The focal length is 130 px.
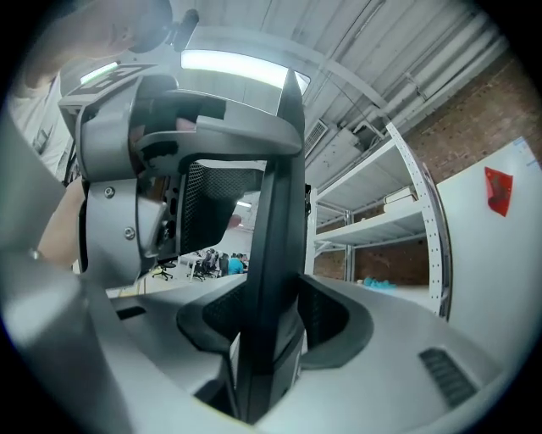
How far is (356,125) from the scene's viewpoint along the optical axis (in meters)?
1.084

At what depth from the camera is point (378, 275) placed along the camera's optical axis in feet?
3.188

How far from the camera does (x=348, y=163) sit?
155.6 centimetres

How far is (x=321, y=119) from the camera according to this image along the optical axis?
3.980ft

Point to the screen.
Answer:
[279, 213]

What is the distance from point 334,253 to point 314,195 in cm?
91.1

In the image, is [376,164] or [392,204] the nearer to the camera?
[392,204]

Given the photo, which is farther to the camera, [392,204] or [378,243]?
[378,243]

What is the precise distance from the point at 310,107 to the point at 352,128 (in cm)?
56.8

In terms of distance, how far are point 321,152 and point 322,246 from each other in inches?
46.67

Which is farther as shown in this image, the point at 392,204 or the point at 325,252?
the point at 325,252

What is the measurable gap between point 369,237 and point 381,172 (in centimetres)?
52.1

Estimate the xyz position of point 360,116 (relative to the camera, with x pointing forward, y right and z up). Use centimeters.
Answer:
(102.5, 94.0, 106.9)

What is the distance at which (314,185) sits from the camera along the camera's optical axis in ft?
7.223

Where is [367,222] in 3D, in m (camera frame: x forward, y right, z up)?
(0.646, 0.548, -0.047)

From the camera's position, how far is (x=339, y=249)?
1.508 metres

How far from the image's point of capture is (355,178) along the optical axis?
0.890 meters

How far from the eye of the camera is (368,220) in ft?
2.111
